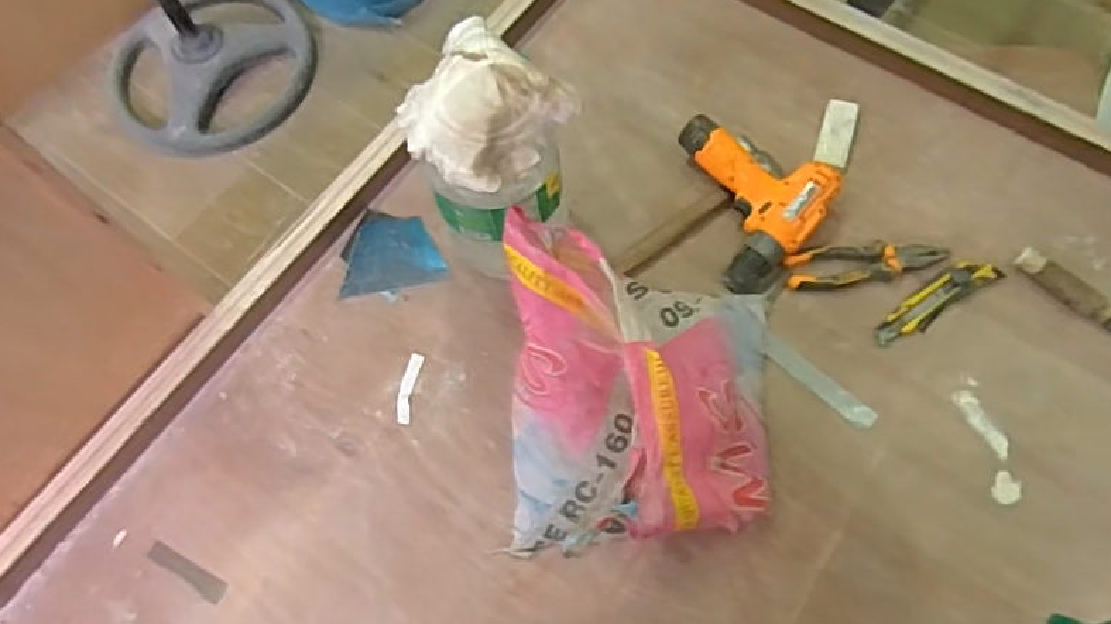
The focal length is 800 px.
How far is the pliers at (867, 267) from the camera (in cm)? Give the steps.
Edge pixels: (784, 267), (951, 260)
Real span parallel to the image plane ≈ 20.2 cm
Span in pixels = √((951 − 784)² + (267 − 260)²) = 167 px
Depth = focal length × real span / span in pixels = 800 × 20.2 / 167 = 96.8 cm
